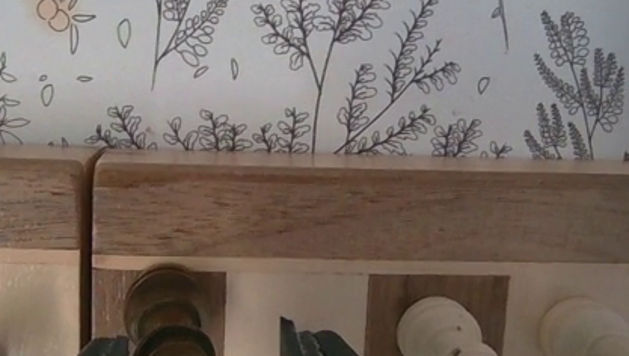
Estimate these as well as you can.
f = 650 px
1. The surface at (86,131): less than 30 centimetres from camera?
Yes.
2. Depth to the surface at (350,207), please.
The camera is 13.8 centimetres from the surface at (350,207).
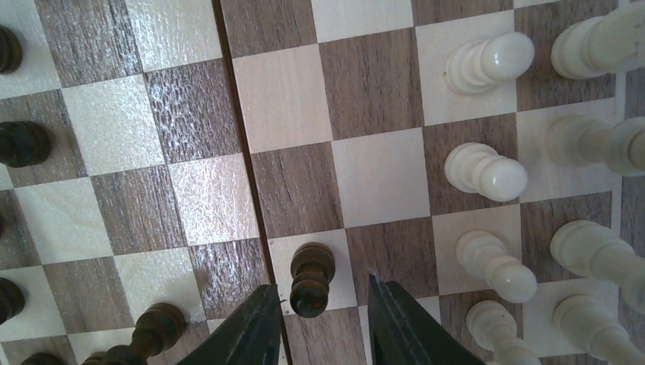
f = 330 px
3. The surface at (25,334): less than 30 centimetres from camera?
Yes.
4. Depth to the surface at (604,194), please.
The camera is 10.8 centimetres from the surface at (604,194).
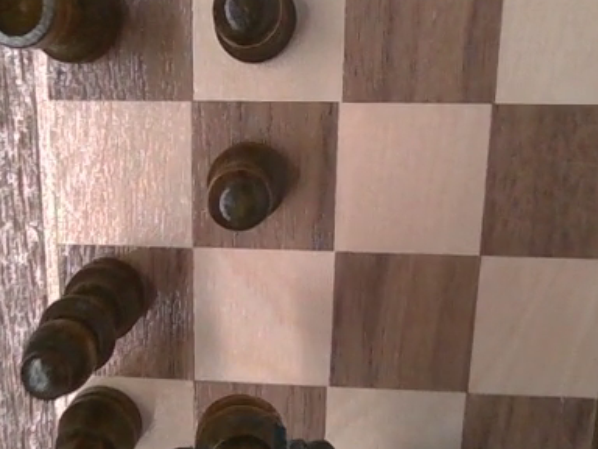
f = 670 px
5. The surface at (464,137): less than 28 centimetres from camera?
Yes.
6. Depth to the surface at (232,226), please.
The camera is 11.5 centimetres from the surface at (232,226).
